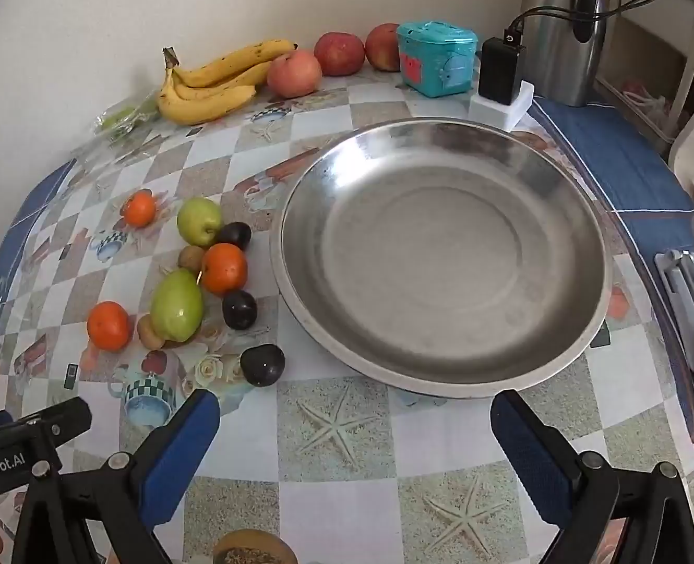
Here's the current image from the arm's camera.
Q: Check whether the camera can see a bare metal dish.
A: Yep.
Q: Using depth, how far is the spot at (168, 302) from the spot at (111, 270) in millimetres? Digits only.
A: 148
Q: Where in the image do you see a nudged plum, and how far from the camera (in millimetres)?
A: (262, 364), 172mm
